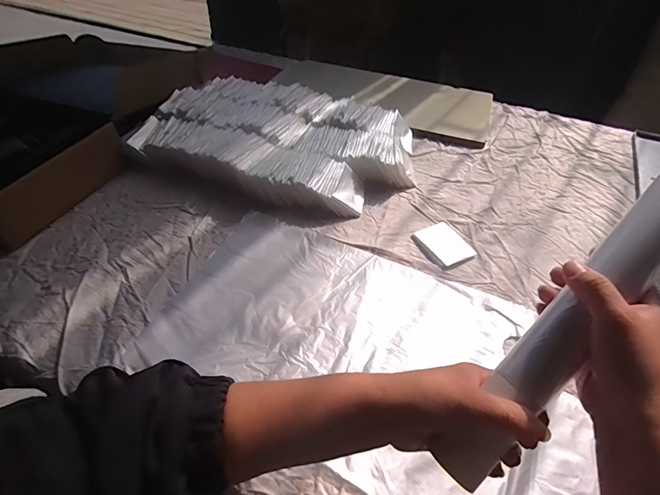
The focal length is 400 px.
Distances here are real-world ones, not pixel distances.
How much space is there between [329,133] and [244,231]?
262 mm

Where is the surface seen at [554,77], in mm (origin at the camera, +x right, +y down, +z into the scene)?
(971, -735, 1719)

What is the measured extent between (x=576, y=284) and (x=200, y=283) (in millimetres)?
466

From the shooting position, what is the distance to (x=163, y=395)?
0.865 feet

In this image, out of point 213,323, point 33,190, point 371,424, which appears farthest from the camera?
point 33,190

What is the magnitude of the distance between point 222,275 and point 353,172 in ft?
0.989

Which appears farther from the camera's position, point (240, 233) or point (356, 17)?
point (356, 17)

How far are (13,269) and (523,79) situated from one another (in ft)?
6.328

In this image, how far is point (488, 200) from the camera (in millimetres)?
719

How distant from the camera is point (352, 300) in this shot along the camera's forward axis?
566mm

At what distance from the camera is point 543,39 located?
1619 mm

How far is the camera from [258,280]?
582 mm

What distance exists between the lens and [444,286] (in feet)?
1.917

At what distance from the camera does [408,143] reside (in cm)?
81.9

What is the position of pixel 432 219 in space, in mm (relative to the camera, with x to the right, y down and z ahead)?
(176, -48, 686)

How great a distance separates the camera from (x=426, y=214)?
69.6 cm

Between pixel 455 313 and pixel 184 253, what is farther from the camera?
pixel 184 253

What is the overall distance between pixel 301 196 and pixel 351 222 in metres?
0.094

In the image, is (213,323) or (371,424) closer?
(371,424)

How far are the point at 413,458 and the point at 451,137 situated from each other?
0.648 m

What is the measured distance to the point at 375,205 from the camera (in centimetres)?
70.2

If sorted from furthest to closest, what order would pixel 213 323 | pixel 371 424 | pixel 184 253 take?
pixel 184 253 > pixel 213 323 > pixel 371 424

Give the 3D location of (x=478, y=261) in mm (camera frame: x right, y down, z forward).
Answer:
(230, 22, 617)
